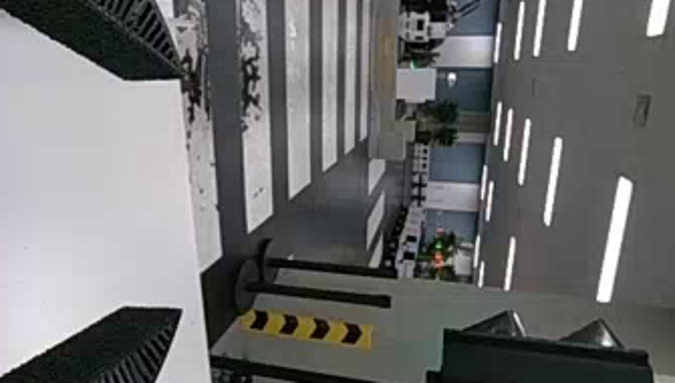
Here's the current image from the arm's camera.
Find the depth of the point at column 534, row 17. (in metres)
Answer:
Approximately 8.289 m
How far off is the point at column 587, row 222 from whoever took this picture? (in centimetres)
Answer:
Approximately 466.5 cm
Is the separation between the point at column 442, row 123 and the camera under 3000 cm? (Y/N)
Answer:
Y
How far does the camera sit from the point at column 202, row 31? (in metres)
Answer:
Approximately 2.007 m
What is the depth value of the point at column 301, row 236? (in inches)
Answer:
Approximately 146.0 in
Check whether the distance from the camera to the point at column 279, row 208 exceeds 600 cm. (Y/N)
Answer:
N
